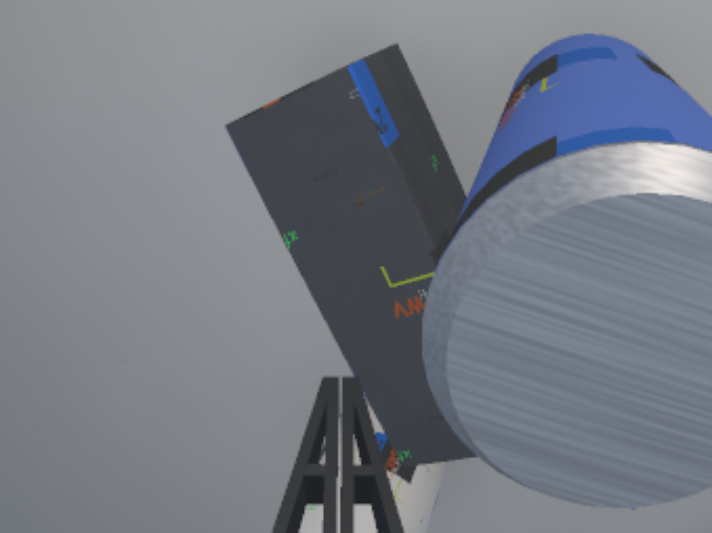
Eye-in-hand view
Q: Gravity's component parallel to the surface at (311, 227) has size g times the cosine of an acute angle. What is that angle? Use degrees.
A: 90°.
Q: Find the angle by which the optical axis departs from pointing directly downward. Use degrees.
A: 33°.
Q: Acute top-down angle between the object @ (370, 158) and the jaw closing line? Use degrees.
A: 62°.
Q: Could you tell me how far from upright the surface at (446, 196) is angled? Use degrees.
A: 0°.
